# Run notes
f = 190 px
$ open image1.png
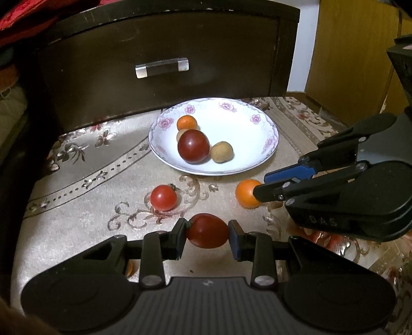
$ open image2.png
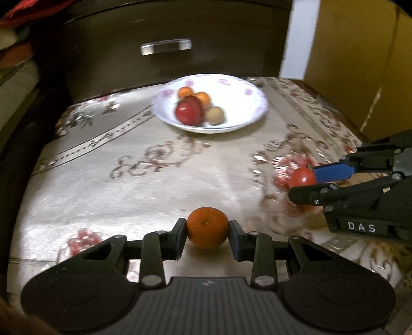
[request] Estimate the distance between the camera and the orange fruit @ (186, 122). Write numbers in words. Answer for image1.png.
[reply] twenty-seven centimetres
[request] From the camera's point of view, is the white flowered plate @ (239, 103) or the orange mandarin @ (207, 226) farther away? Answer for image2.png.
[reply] the white flowered plate
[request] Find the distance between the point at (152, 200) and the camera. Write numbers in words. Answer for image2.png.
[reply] twenty centimetres
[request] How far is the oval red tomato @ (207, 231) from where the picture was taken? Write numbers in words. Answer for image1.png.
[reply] thirteen centimetres
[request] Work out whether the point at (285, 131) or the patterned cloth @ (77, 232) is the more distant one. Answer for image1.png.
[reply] the point at (285, 131)
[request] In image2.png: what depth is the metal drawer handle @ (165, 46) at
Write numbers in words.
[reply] twenty-eight centimetres
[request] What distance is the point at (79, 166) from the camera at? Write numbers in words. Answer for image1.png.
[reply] twenty-five centimetres
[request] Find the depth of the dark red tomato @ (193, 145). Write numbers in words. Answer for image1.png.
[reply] twenty-two centimetres
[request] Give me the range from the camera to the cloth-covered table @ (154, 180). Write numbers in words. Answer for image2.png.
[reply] twenty-two centimetres
